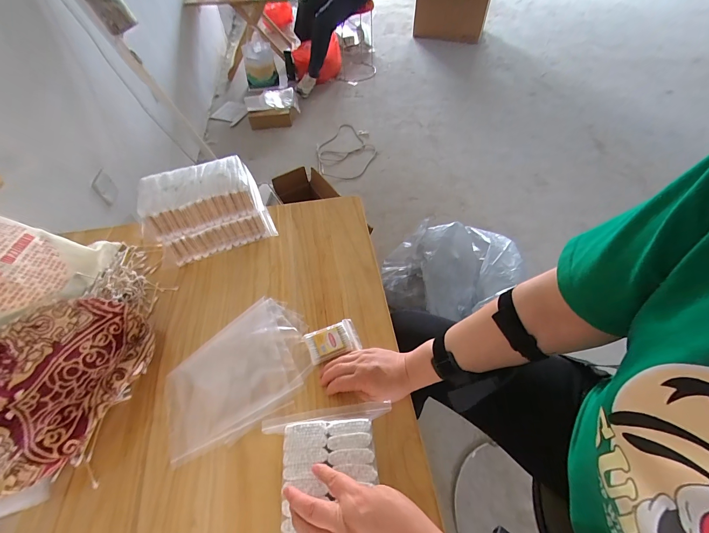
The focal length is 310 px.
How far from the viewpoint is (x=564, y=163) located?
5.206ft

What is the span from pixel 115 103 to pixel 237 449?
1087 millimetres

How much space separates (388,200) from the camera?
1.517m

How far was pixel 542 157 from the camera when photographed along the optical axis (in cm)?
162.5

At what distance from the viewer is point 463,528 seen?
0.770 meters

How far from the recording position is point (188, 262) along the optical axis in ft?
2.178

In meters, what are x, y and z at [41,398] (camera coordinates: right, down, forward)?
(-0.477, 0.201, 0.474)

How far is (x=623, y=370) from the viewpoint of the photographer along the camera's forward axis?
0.862 feet

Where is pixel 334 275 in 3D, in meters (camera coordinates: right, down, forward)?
(-0.041, 0.020, 0.650)

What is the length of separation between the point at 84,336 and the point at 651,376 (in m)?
0.723

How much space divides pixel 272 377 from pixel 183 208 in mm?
343

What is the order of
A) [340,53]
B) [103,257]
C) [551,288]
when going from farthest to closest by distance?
[340,53] → [103,257] → [551,288]

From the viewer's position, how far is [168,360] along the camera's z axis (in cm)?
55.8

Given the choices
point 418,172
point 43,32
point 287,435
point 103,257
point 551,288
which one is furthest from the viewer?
point 418,172

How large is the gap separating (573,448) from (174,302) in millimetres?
688

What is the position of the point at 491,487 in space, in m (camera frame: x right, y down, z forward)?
(0.357, 0.577, 0.813)

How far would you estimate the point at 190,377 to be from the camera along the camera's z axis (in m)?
0.513

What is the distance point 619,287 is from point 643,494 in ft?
0.528

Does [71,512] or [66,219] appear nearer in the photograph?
[71,512]

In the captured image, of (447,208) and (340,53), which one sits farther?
(340,53)

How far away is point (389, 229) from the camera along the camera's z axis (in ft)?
4.653

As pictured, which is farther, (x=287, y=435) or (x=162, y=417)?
(x=162, y=417)

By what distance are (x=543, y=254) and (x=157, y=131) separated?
154.5 centimetres
